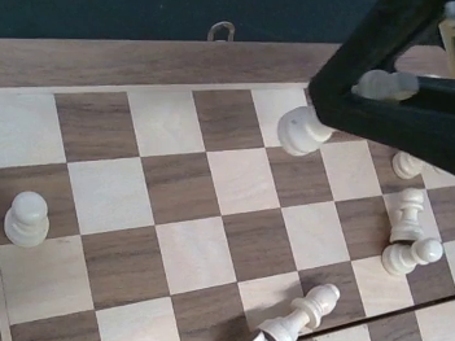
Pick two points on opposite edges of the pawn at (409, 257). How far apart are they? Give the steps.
Actual size ≈ 2.8 cm
Opposite edges: (382, 262), (442, 252)
Size in pixels = √((442 - 382)² + (262 - 252)²) = 61 px
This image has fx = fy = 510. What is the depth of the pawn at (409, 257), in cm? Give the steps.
Depth = focal length · actual size / size in pixels = 510 · 2.8 / 61 = 23.4 cm
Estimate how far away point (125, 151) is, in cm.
21.2
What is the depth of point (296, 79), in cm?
25.4
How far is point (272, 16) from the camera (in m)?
0.29
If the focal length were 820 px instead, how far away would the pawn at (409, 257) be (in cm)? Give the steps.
Depth = focal length · actual size / size in pixels = 820 · 2.8 / 61 = 37.6 cm
